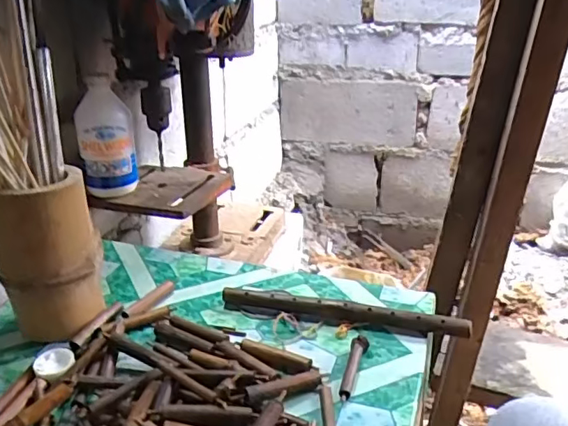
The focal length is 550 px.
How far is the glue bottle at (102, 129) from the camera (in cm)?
77.7
